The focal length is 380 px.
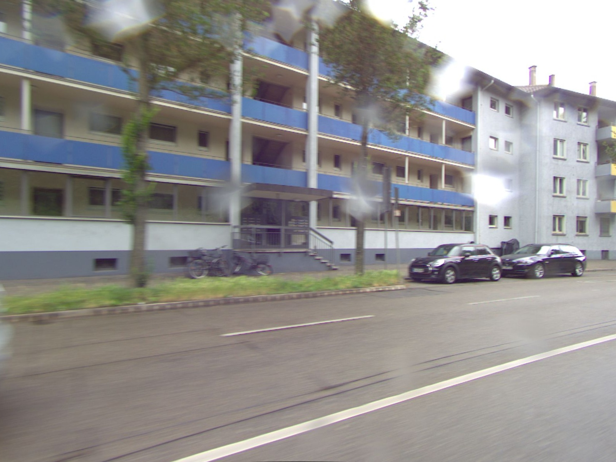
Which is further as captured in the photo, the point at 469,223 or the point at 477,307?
the point at 469,223

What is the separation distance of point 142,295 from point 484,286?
9.77m

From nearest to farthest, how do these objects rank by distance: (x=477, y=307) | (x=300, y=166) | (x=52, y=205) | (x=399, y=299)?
1. (x=477, y=307)
2. (x=399, y=299)
3. (x=52, y=205)
4. (x=300, y=166)

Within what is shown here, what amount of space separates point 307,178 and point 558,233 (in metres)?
21.9

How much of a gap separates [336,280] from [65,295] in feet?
23.0

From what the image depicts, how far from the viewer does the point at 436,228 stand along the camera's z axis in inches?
915

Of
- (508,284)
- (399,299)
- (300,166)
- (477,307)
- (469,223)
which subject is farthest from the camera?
(469,223)

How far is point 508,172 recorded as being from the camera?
2831 cm

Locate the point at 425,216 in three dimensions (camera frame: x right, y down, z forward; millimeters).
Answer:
(7620, -866, 24730)

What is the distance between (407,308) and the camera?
800 centimetres

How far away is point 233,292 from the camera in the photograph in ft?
31.7

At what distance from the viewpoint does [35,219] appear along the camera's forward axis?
11418 millimetres

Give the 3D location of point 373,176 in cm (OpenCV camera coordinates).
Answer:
(379, -301, 2199)

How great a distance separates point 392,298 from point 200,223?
8.26 meters

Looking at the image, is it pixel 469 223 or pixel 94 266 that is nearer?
pixel 94 266

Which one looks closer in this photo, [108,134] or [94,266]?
[94,266]

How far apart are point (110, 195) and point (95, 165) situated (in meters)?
1.23

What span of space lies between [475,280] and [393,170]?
10.4 m

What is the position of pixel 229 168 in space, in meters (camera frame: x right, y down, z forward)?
(-3.16, -2.42, 15.18)

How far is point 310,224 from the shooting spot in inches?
683

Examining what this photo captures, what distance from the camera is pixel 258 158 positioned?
62.9 ft

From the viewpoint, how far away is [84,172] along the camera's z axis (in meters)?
12.3

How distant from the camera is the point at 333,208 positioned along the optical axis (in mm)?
20411
